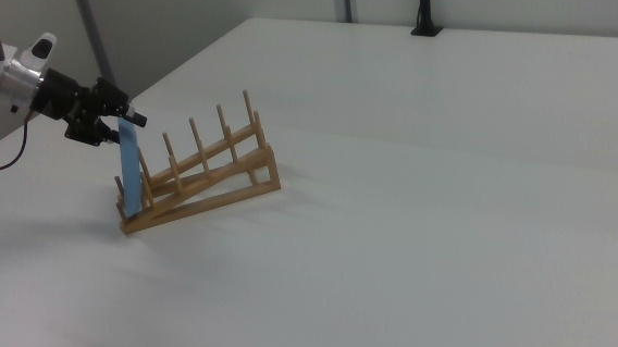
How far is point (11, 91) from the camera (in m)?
1.035
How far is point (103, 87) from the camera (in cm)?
108.3
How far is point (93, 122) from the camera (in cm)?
112.9
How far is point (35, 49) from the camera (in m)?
1.046
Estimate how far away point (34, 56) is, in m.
1.045
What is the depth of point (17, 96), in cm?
104.1
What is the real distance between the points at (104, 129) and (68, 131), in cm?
6.1
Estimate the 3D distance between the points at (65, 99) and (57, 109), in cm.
2.2
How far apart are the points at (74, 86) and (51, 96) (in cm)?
4.0
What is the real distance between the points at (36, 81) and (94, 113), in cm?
10.2
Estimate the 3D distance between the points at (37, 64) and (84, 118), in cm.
11.8
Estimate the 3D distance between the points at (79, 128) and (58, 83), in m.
0.112
